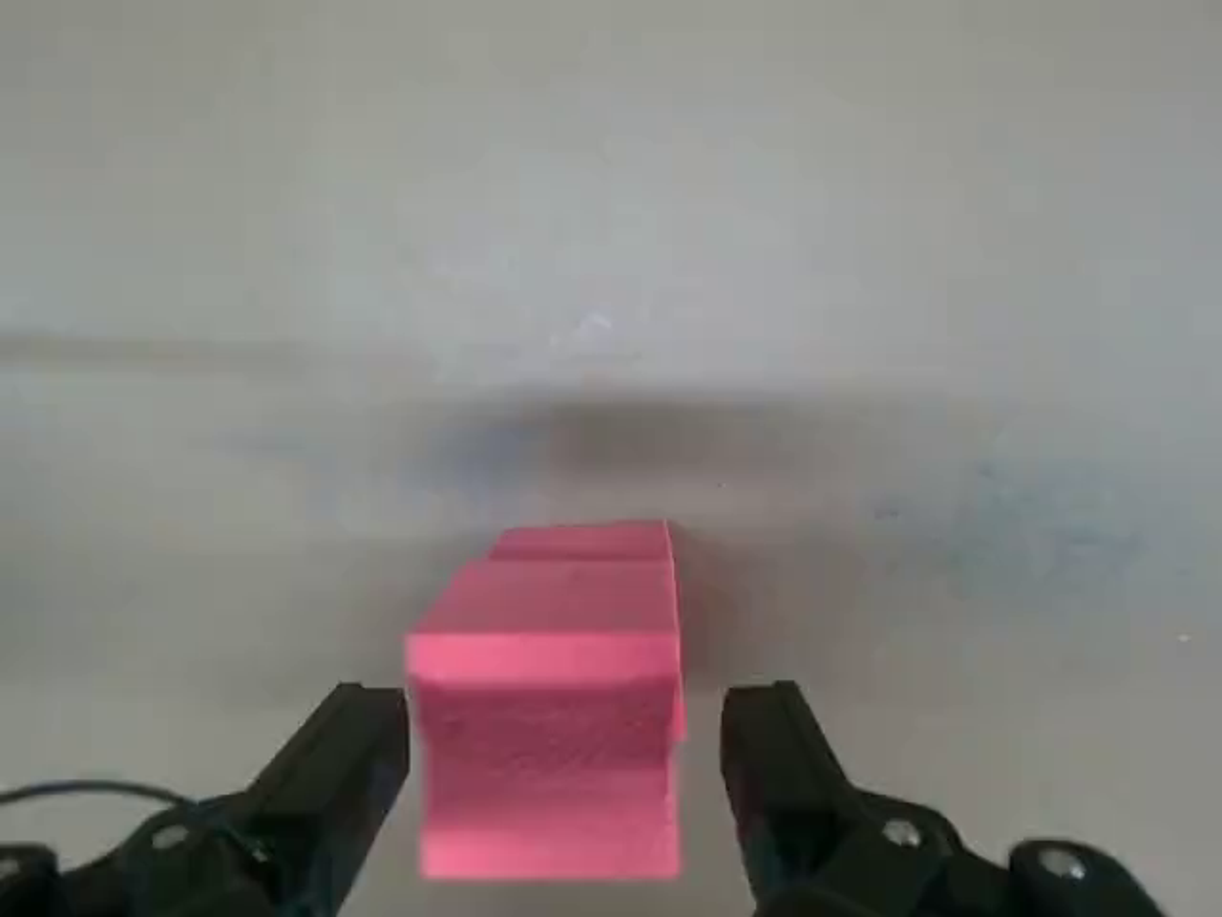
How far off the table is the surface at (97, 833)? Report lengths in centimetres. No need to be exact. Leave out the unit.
0
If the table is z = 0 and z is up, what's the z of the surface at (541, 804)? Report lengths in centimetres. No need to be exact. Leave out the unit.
13
